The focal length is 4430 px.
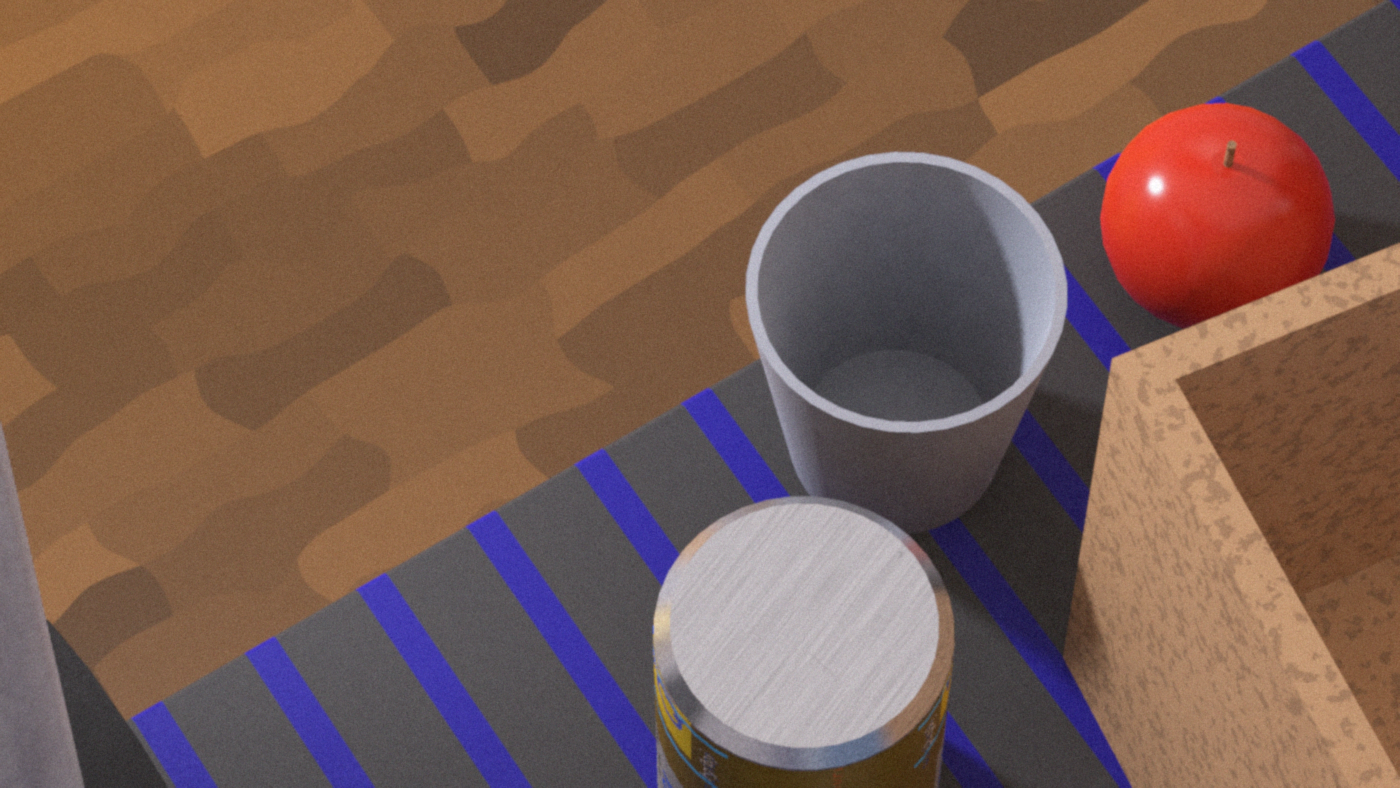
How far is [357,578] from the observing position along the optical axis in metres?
2.187

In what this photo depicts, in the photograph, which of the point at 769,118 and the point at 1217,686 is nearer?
the point at 1217,686

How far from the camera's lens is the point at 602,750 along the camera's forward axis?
1188 mm

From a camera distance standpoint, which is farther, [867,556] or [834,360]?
[834,360]

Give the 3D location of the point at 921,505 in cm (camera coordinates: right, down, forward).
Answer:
(6.0, 3.0, 119.5)

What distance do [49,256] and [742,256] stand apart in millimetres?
356

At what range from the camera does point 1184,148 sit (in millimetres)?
1208

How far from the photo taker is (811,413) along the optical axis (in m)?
1.148

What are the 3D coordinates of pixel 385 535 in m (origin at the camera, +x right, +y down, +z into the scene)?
(-0.156, 0.070, 2.198)

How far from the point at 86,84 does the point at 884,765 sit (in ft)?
4.325

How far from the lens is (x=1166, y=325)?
124.8 centimetres

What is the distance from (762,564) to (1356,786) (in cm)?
16.9

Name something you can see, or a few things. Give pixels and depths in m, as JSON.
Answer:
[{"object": "cup", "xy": [904, 329], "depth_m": 1.232}]

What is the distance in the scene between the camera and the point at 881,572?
1.090 m

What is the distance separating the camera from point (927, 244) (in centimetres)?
120.1

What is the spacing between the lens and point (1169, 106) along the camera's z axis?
7.589 feet

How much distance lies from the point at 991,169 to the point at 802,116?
103 millimetres

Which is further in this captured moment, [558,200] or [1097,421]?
[558,200]
